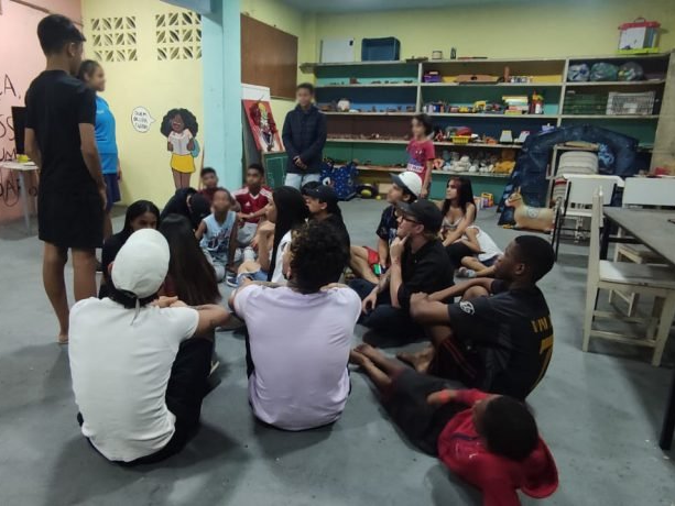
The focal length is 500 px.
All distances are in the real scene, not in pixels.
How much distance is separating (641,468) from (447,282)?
104 centimetres

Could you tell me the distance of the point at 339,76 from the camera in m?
7.94

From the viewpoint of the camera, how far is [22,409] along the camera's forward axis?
1.93 metres

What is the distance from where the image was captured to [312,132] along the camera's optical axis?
506 centimetres

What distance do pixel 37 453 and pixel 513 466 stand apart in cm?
155

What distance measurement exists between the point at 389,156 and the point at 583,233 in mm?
3451

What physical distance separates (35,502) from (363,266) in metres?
2.28

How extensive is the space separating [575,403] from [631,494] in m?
0.56

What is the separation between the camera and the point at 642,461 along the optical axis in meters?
1.83

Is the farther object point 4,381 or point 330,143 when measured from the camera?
point 330,143

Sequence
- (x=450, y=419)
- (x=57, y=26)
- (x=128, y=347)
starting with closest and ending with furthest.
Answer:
(x=128, y=347)
(x=450, y=419)
(x=57, y=26)

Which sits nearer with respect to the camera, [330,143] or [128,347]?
[128,347]

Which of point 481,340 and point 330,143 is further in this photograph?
point 330,143

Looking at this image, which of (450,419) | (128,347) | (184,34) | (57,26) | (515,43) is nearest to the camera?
(128,347)

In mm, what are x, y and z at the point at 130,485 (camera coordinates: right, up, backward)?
(-662, -741, -1548)

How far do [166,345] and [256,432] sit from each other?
0.59m

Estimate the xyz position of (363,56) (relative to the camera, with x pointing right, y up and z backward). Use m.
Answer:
(0.38, 2.98, -7.57)

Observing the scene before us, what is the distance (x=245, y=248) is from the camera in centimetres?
401

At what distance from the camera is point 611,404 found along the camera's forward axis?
2.20 m

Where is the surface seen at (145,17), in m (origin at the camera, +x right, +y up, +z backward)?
(-2.34, 2.86, -5.91)

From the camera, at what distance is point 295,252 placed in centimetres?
169

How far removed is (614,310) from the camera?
3.30 metres

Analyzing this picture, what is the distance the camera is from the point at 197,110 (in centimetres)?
606
